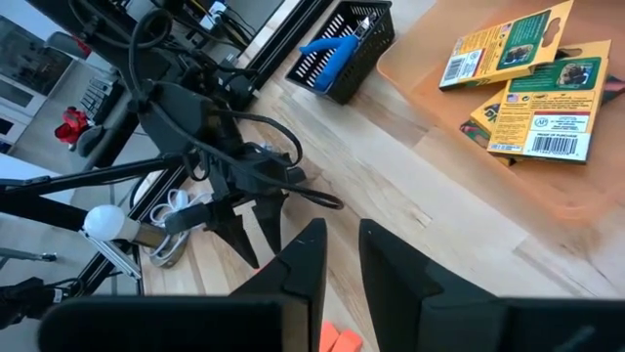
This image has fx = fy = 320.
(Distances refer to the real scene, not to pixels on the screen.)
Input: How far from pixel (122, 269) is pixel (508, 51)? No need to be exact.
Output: 71 cm.
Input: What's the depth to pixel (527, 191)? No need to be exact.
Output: 27 cm.
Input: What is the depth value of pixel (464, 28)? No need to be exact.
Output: 38 cm.
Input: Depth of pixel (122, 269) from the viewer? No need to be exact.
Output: 62 cm.
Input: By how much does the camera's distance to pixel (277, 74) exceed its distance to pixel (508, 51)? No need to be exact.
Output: 31 cm.
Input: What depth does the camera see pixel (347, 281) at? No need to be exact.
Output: 35 cm.
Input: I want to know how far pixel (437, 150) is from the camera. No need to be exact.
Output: 35 cm.
